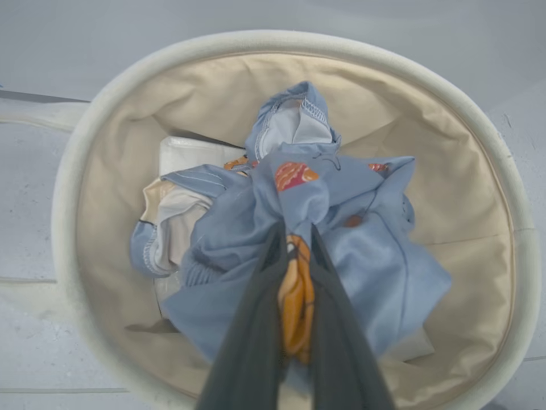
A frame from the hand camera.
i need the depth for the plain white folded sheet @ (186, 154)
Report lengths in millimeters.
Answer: Approx. 238 mm.
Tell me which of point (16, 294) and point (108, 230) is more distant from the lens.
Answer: Point (16, 294).
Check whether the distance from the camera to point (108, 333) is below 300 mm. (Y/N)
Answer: Y.
